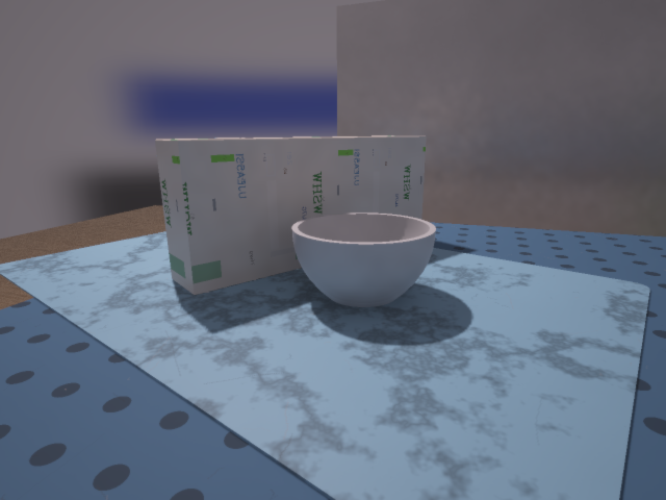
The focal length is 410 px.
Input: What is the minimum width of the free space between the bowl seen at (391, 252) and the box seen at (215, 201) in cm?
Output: approx. 2.5cm
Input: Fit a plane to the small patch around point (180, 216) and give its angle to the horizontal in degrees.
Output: approx. 90°
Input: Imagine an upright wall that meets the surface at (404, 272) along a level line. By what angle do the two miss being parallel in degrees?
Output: approx. 19°
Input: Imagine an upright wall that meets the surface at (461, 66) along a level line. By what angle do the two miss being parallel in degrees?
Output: approx. 0°
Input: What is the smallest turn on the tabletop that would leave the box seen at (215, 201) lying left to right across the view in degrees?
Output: approx. 40°
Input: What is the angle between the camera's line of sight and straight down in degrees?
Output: approx. 74°
